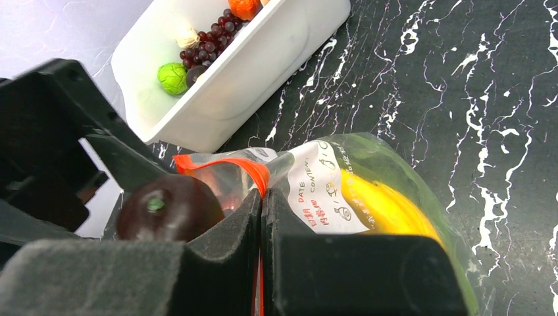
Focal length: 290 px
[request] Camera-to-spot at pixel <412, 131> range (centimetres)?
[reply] around 36.8 cm
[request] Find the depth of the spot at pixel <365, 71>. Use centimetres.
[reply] around 43.4 cm
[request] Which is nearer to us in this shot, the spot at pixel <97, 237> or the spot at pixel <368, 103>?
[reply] the spot at pixel <368, 103>
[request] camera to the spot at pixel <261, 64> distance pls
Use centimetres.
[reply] around 43.5 cm
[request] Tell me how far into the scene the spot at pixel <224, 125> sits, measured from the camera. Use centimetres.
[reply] around 49.3 cm
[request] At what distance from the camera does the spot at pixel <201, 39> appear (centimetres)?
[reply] around 60.3 cm
